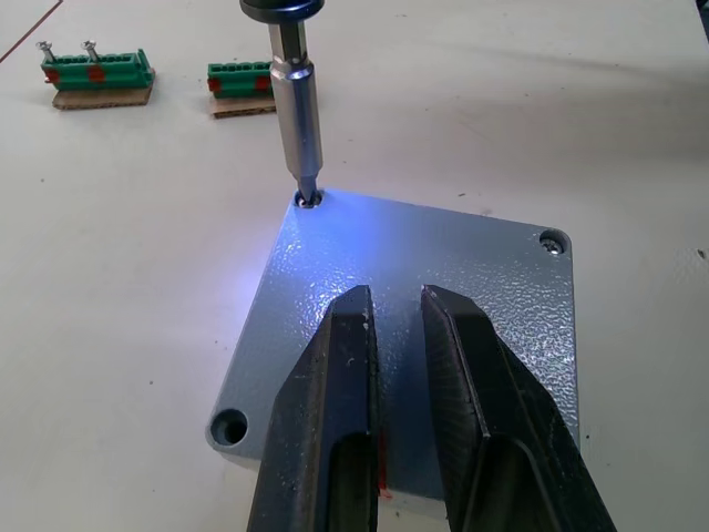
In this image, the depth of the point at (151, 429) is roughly 14.0 centimeters.
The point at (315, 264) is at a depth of 11.0 centimeters.
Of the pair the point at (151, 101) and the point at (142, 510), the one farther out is the point at (151, 101).
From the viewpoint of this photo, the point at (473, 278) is 10.9 centimeters away.
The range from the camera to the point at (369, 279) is 10.8 centimeters.
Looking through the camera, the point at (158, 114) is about 22.4 centimeters away.
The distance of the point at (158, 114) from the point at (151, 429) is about 16.0 centimeters.
